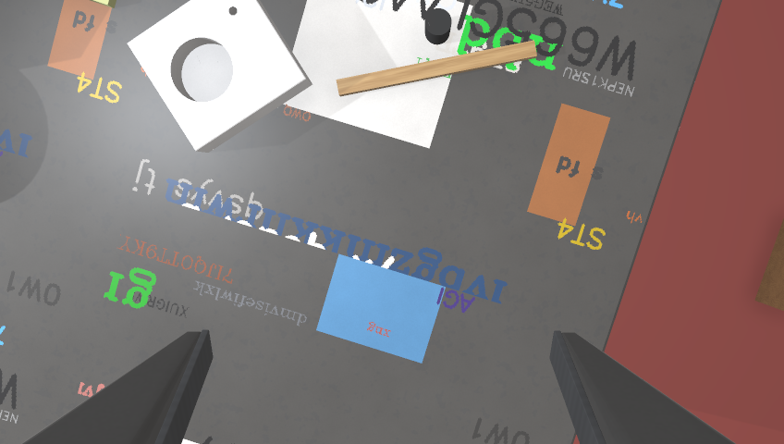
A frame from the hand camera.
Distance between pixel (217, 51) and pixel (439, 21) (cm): 13
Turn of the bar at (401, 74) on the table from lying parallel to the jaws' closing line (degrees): 11
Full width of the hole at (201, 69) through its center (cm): 4
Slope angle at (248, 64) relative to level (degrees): 0
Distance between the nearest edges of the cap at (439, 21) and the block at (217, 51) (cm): 7
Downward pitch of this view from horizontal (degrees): 85
